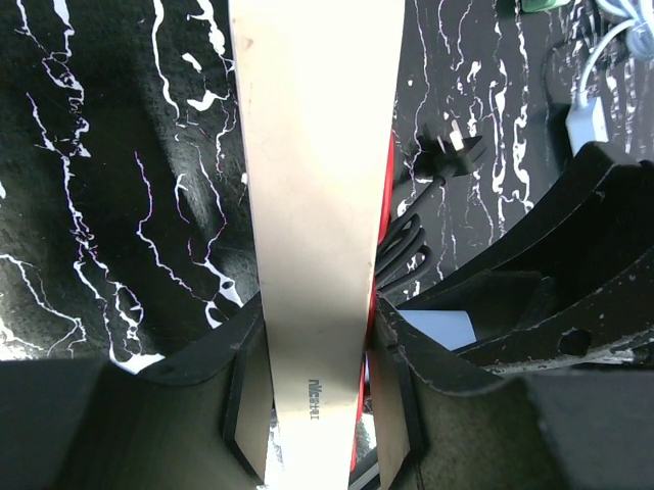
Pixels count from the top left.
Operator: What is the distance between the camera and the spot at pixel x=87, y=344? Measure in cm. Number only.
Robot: 20.5
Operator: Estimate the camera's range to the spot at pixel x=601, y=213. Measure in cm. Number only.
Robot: 14.2
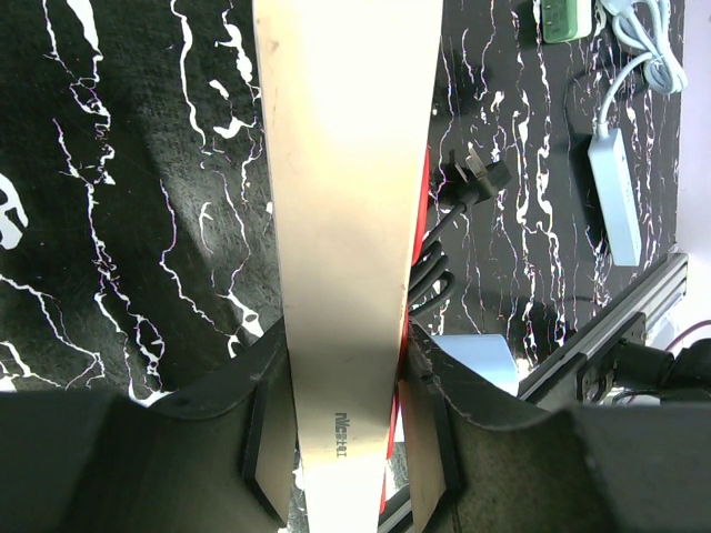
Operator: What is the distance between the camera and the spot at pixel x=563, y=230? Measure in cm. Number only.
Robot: 47.4
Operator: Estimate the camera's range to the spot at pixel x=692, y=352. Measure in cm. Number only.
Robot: 51.6
